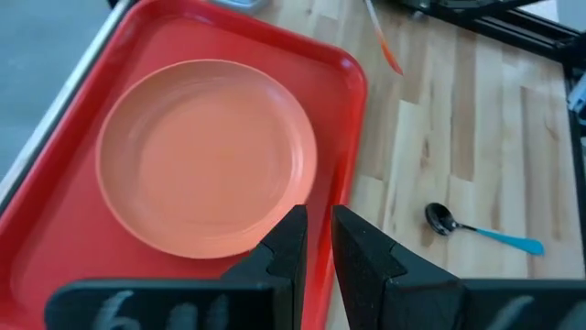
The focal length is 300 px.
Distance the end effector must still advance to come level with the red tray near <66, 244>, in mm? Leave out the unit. 176
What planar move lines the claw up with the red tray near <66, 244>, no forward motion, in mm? 261 left, then 132 down
